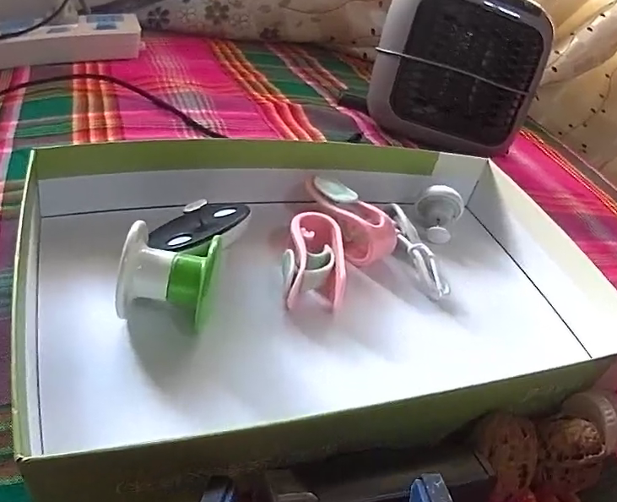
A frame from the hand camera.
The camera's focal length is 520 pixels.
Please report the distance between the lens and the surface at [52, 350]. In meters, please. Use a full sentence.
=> The camera sees the surface at [52, 350] at a depth of 0.158 meters.
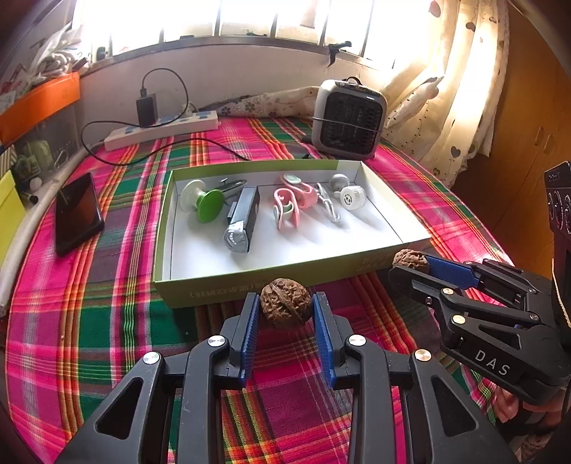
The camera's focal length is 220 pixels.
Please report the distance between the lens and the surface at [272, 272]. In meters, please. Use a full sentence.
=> The camera sees the surface at [272, 272] at a depth of 0.142 meters.
